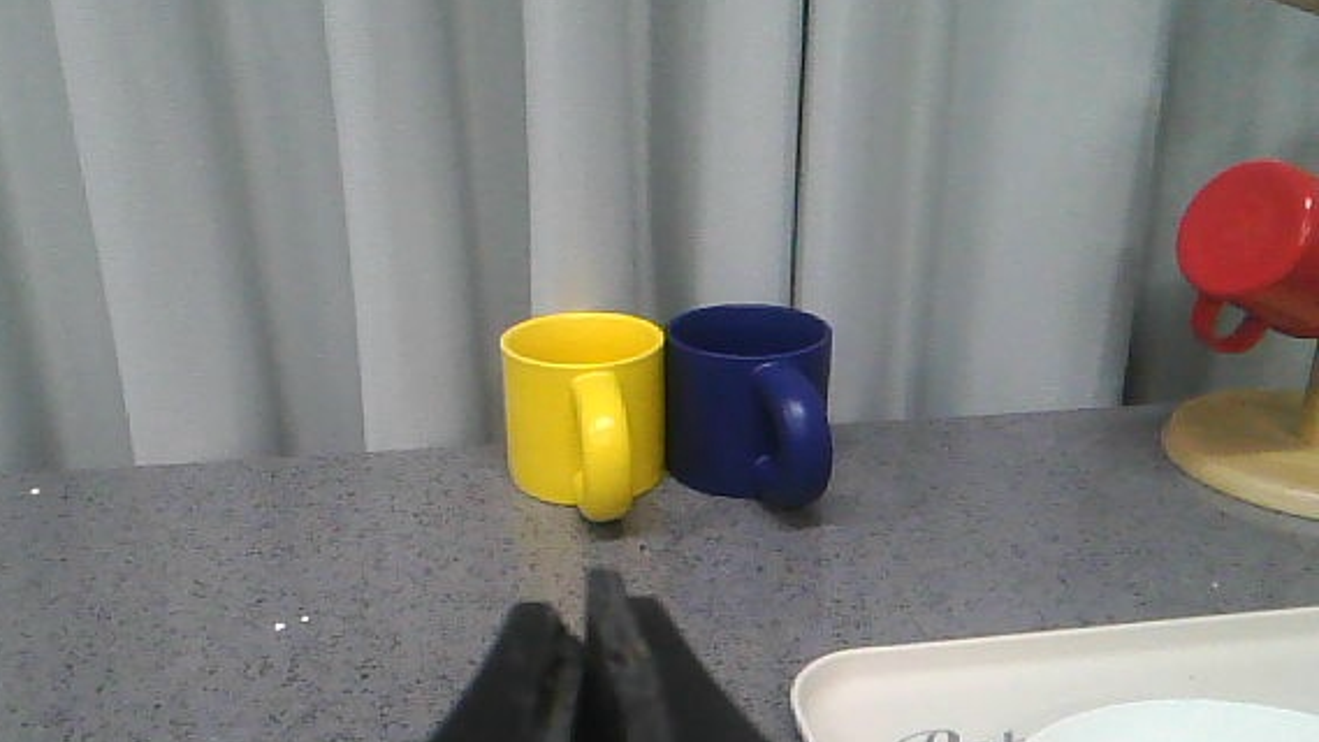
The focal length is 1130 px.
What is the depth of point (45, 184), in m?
0.64
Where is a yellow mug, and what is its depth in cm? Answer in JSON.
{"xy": [585, 374], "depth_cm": 56.9}
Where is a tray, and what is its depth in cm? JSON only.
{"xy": [909, 729], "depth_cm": 42.4}
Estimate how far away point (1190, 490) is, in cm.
59.0
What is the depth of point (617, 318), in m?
0.64
